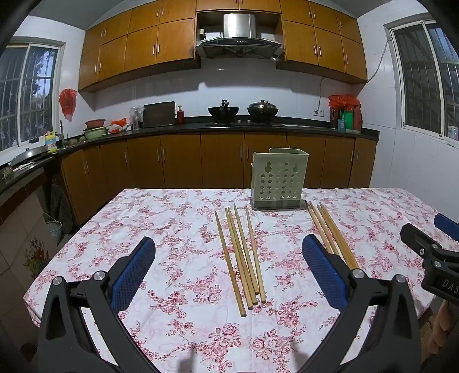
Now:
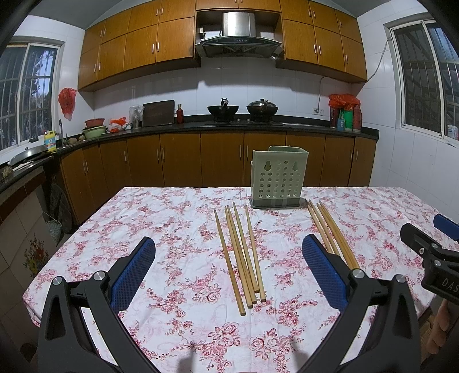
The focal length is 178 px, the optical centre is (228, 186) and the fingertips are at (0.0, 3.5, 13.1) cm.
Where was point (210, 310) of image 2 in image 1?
[211, 311]
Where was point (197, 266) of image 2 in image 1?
[198, 268]
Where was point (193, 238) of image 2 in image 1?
[194, 239]
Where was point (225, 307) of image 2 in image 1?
[226, 308]
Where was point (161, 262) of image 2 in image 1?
[162, 263]
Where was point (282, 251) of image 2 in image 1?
[282, 253]
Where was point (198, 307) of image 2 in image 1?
[199, 308]
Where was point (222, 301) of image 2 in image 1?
[223, 302]
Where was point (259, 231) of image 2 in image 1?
[259, 232]
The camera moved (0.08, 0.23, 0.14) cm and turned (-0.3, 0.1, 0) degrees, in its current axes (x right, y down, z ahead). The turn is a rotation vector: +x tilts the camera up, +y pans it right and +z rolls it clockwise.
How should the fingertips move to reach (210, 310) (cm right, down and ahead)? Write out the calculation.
Match in image 1: (211, 311)
Lens distortion: too large to triangulate
Estimated depth ~ 18.2 cm
Right of the camera ~ -2.3 cm
Down from the camera ~ 15.6 cm
Offset = (right, down, depth) - fingertips = (-2.3, 15.6, 18.2) - (0.0, 3.5, 13.1) = (-2.3, 12.1, 5.1) cm
Between the fingers? no
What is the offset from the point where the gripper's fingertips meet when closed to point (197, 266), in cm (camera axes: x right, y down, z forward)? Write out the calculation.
Match in image 1: (198, 268)
Lens distortion: small
Without the rotation = (198, 268) rotated by (0.3, -0.1, 0) degrees = (198, 267)
Disparity in x = 198 - 197 = 1 px, too small to triangulate
Estimated depth ~ 25.4 cm
Right of the camera ~ -4.9 cm
Down from the camera ~ 12.6 cm
Offset = (right, down, depth) - fingertips = (-4.9, 12.6, 25.4) - (0.0, 3.5, 13.1) = (-4.9, 9.1, 12.3) cm
Between the fingers? no
